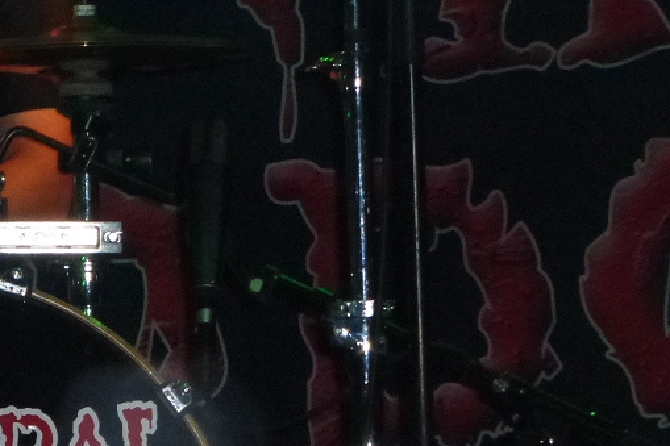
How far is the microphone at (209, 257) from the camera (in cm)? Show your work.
Edge pixels: (207, 118), (206, 398)
Actual size across the line of sight ≈ 28.7 cm
Size in the image = √((207 − 206)² + (398 − 118)²) = 280 px
Focal length ≈ 6250 px
Distance from the camera = focal length × actual size ÷ size in the image = 6250 × 28.7 ÷ 280 = 640.6 cm
